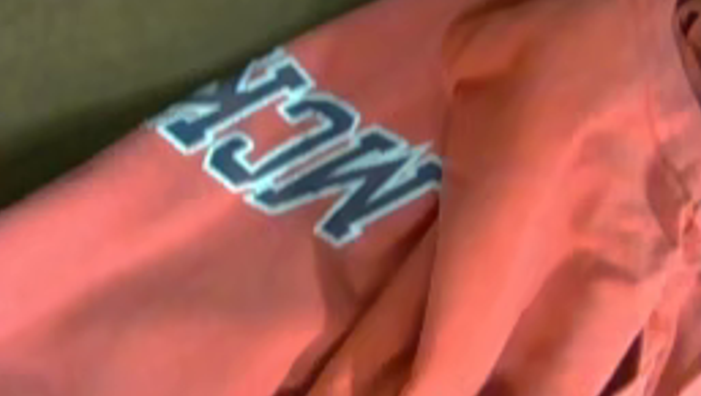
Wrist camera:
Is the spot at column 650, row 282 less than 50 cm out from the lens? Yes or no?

yes

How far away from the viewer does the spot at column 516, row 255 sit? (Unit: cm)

about 25 cm

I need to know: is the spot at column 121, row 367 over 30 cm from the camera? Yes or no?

no

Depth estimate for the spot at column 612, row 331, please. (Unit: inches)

about 10 in

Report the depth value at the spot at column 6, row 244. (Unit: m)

about 0.23 m

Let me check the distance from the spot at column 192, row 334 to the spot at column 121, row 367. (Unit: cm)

about 2 cm

